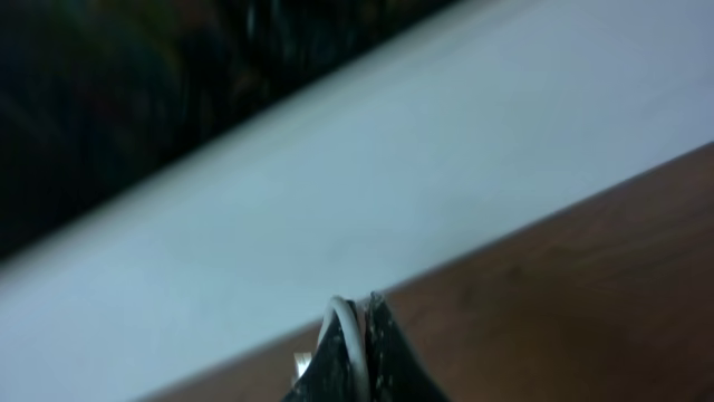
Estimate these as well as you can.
What's the distance from my viewpoint to the spot at pixel (590, 220) in centimeters? Roughly is fine.
Answer:
59 centimetres
hey which is further back, the spot at pixel (432, 255) or the spot at pixel (561, 93)
Answer:
The spot at pixel (432, 255)
Tell me the distance from the viewpoint to the spot at pixel (27, 249). In centimeters, please. Roughly is fine.
Answer:
58 centimetres
How far is the spot at pixel (353, 198) away from the spot at pixel (432, 255) in centimeters? Roughly is fine.
Answer:
19 centimetres
nearer the camera? the spot at pixel (353, 198) or the spot at pixel (76, 146)
Answer:
The spot at pixel (353, 198)
What is the depth value of the spot at pixel (363, 137) in centimeters? Roughly is fine.
Answer:
52 centimetres
